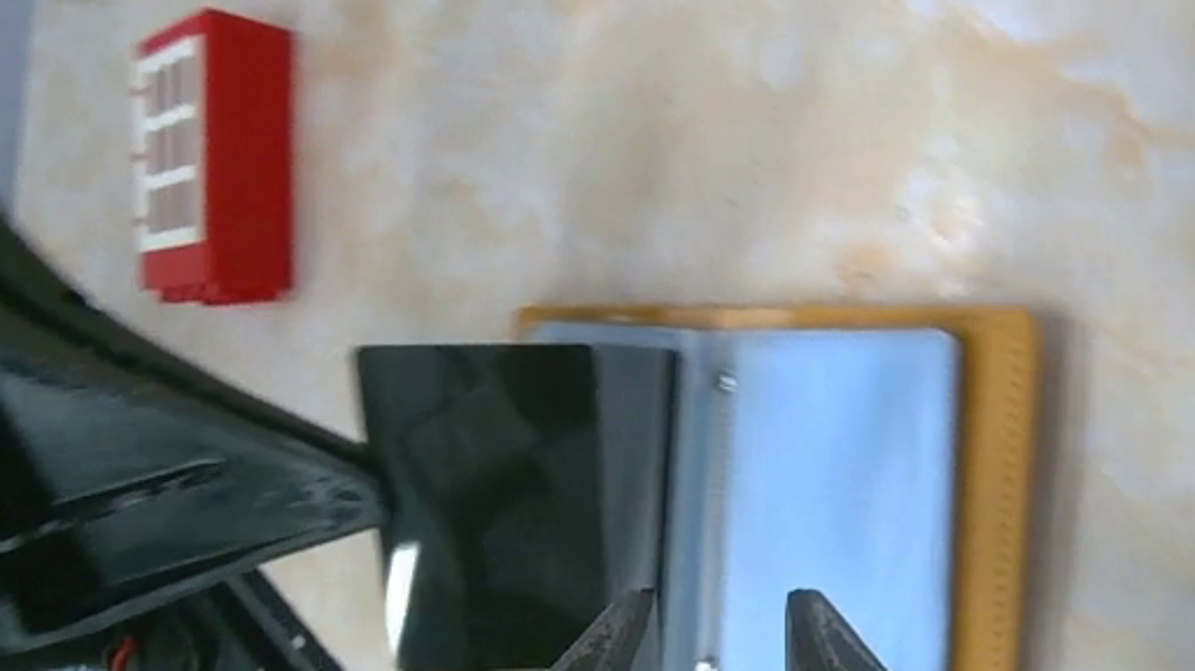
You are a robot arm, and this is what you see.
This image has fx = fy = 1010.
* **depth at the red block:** 0.354 metres
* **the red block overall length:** 0.102 metres
